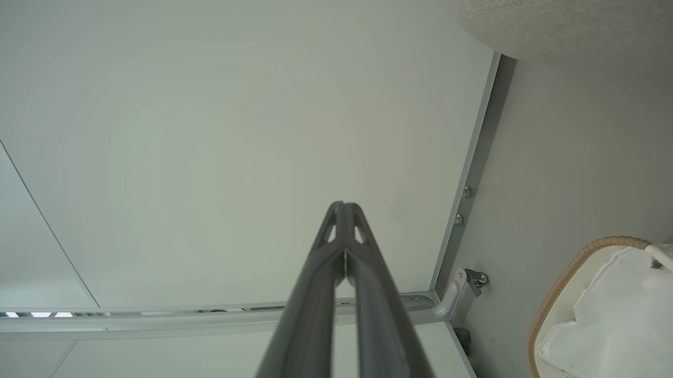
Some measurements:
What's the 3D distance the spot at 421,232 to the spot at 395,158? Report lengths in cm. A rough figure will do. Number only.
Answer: 28
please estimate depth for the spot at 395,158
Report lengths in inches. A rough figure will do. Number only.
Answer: 27
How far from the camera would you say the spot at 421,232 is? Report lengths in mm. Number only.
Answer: 806
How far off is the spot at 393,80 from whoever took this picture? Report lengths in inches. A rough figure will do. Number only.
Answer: 23
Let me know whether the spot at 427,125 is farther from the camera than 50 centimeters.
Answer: yes
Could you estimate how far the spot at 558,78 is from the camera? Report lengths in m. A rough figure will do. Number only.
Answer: 0.50
